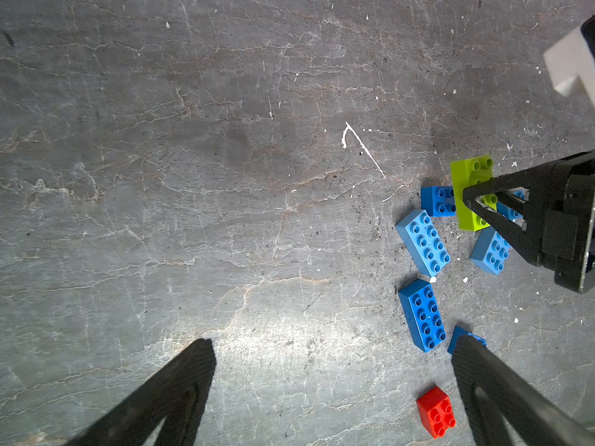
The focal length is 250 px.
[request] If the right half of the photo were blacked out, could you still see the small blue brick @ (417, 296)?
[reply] No
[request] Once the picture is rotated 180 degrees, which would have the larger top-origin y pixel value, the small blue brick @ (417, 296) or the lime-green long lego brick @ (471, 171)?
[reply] The lime-green long lego brick
